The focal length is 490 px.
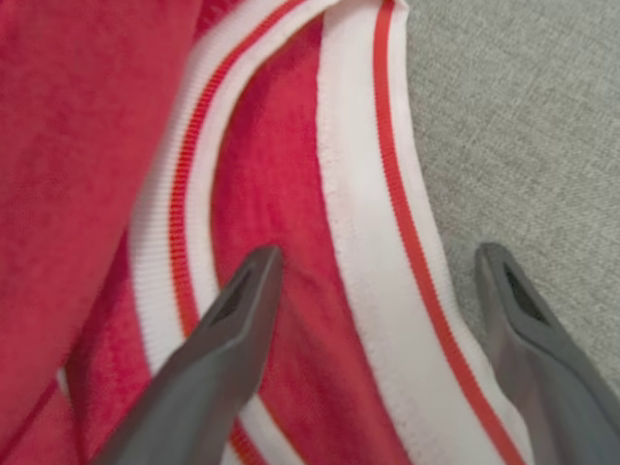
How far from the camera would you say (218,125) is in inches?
4.55

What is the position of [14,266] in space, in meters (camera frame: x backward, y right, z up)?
(-0.101, -0.054, -0.006)

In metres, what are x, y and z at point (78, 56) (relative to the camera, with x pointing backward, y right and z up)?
(-0.107, -0.045, 0.035)

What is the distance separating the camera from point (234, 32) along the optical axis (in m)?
0.124

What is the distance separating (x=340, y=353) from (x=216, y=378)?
0.028 meters

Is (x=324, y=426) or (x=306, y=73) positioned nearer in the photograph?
(x=324, y=426)

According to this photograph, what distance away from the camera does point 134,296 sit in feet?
0.345

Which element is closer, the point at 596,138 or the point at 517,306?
the point at 517,306

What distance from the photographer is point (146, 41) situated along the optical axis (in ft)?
0.370

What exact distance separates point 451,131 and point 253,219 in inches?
1.99

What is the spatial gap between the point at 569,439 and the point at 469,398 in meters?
0.029

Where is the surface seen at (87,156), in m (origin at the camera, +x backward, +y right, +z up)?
(-0.107, -0.044, 0.015)

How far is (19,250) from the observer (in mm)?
101

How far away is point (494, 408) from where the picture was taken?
0.090m

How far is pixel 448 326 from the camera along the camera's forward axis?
0.097 metres

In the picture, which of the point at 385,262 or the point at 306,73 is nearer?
the point at 385,262

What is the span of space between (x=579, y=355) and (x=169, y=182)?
0.088m

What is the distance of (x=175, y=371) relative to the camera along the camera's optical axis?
80 mm

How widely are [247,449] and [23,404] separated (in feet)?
0.137

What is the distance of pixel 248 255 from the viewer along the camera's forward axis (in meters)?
0.107

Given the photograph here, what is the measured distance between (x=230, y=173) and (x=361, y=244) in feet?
0.113
